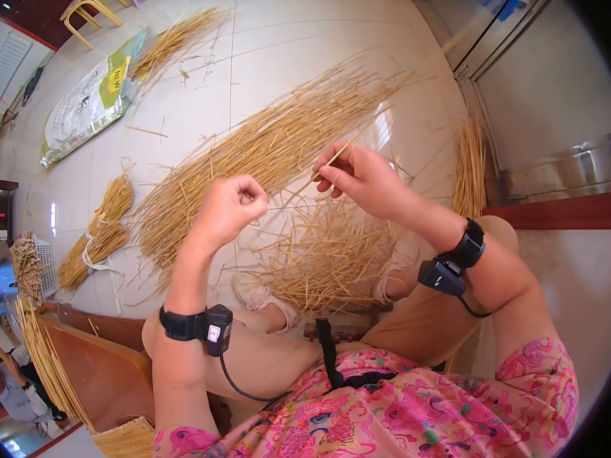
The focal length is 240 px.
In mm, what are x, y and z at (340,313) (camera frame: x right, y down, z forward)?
(110, 255, 675)

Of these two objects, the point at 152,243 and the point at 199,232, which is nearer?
the point at 199,232

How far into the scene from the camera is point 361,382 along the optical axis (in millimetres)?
302

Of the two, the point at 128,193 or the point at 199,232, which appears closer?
the point at 199,232

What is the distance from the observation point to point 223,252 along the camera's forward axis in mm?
714

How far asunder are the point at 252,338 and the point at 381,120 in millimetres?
2003

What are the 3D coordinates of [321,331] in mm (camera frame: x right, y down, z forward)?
(39, 229, 489)

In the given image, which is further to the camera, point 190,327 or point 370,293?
point 370,293

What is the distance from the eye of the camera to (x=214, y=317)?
10.06 inches

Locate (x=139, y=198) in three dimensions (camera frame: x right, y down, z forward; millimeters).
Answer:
(-631, -115, 731)

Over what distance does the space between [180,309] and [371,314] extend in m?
0.584

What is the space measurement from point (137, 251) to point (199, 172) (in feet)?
1.351

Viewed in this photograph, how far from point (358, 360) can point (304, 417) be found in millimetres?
164

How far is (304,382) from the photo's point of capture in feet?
1.189

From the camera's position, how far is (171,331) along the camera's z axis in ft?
0.784

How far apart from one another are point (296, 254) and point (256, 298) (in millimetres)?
174

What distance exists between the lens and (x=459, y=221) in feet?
0.756

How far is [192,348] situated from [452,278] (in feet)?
1.129

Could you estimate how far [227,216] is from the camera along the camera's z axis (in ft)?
0.870

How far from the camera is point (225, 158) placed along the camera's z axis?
678mm

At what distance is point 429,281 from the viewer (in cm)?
24.9
